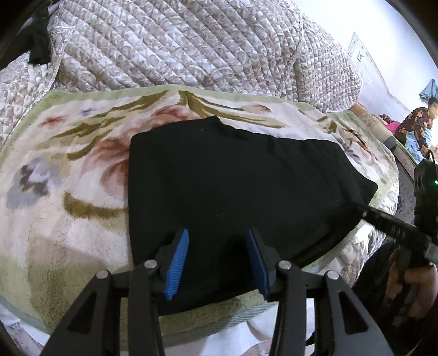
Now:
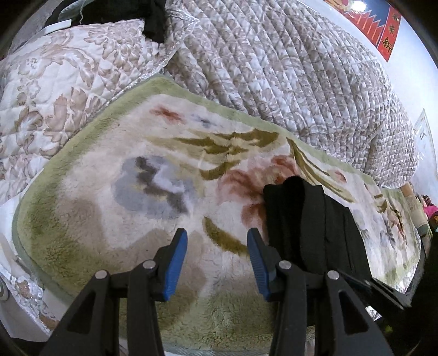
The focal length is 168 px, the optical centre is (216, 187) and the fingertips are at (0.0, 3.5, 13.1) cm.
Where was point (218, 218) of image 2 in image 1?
[77, 189]
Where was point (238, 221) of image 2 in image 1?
[96, 184]
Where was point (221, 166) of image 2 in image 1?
[92, 142]
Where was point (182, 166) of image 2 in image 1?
[52, 158]
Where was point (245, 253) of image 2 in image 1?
[96, 216]
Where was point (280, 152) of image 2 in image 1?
[164, 105]
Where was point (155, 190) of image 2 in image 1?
[28, 186]
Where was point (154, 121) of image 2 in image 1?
[39, 132]
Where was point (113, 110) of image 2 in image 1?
[11, 139]
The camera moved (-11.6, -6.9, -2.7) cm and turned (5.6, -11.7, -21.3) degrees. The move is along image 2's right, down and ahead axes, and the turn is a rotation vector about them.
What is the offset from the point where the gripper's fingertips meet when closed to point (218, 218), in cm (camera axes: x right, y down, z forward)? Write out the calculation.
Match in image 1: (77, 189)
Lens distortion: too large to triangulate
Depth by eye ≈ 19.0 cm
Right of the camera = (x − centre x) × depth / focal length = (218 − 216) × 19.0 / 168 = 0.2 cm
Down from the camera = (y − centre y) × depth / focal length = (218 − 187) × 19.0 / 168 = 3.5 cm
From the fingertips = (right, down, depth) − fingertips = (0.2, 3.5, 19.0) − (0.0, 3.5, 13.1) = (0.2, 0.0, 5.9) cm
Is that point where the fingertips would close? no
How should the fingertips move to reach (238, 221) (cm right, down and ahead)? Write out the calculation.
Match in image 1: (96, 184)
Lens distortion: too large to triangulate
Depth by eye ≈ 19.7 cm
Right of the camera = (x − centre x) × depth / focal length = (238 − 216) × 19.7 / 168 = 2.6 cm
Down from the camera = (y − centre y) × depth / focal length = (221 − 187) × 19.7 / 168 = 4.0 cm
From the fingertips = (right, down, depth) − fingertips = (2.6, 4.0, 19.7) − (0.0, 3.5, 13.1) = (2.6, 0.5, 6.6) cm
Is that point where the fingertips would close? no
